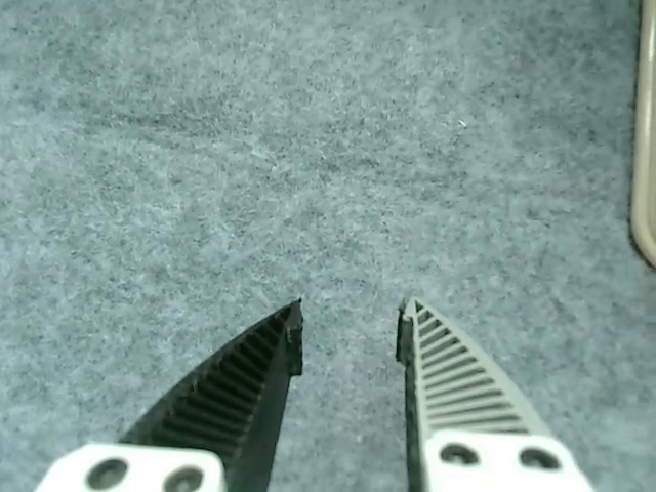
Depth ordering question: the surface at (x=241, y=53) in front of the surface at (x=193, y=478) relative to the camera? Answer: No.
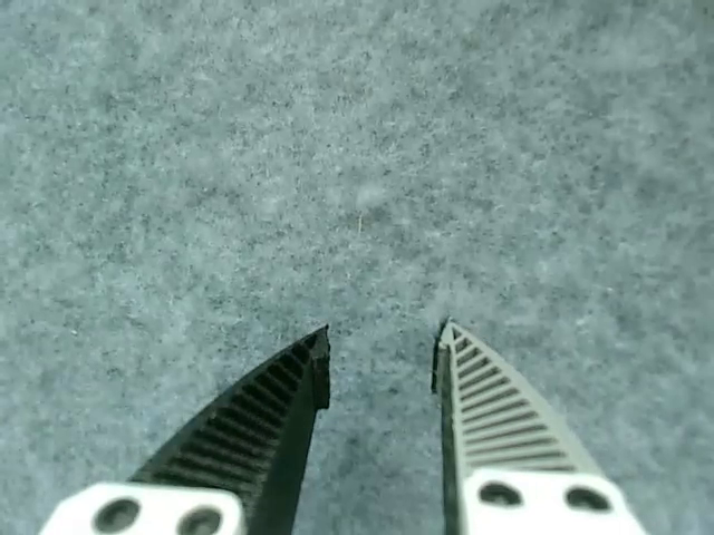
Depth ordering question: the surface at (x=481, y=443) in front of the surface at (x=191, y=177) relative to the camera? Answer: Yes.
